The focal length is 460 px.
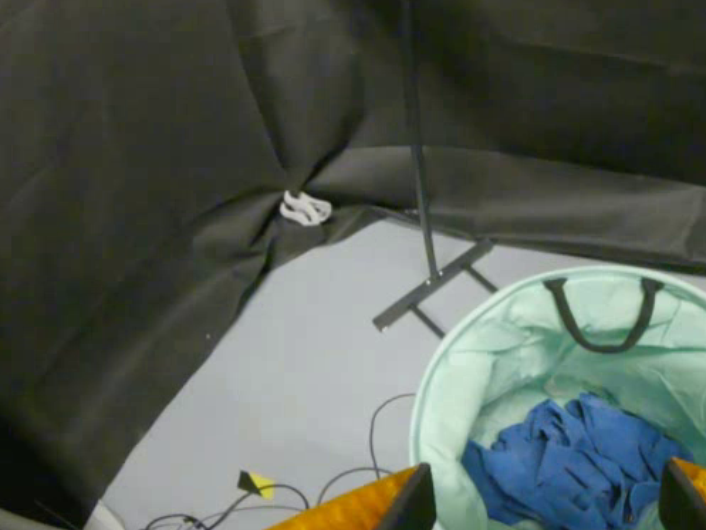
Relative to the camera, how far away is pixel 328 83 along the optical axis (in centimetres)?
84.0

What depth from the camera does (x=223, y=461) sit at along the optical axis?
0.80 m

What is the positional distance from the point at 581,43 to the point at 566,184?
311mm

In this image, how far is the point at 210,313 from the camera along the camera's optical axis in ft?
3.29

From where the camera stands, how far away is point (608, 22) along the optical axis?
1.557 ft

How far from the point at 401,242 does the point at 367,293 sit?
15.2 cm

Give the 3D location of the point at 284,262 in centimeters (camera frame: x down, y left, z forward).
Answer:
(-0.8, 16.0, 104.6)

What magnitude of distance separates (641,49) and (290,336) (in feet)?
2.76

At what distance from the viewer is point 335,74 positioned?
0.82 metres

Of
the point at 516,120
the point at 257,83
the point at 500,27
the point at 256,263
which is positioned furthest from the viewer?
the point at 256,263

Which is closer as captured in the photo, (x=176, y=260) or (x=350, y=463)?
(x=350, y=463)

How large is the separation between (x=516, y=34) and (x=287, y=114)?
0.50 meters

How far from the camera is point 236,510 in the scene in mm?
726

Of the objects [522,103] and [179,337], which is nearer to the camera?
[522,103]

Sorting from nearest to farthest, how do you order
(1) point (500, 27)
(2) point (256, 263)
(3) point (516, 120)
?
(1) point (500, 27) < (3) point (516, 120) < (2) point (256, 263)

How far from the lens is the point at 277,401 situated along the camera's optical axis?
83.6 centimetres

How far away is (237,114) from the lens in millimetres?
854

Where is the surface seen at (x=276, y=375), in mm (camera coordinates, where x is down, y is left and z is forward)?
(235, 164, 871)

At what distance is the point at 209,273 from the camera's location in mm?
1015

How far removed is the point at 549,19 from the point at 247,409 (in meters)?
0.91

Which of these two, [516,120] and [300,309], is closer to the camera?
[516,120]

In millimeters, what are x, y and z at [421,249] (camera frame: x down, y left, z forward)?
(-37, -143, 947)

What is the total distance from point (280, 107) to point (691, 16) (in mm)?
758
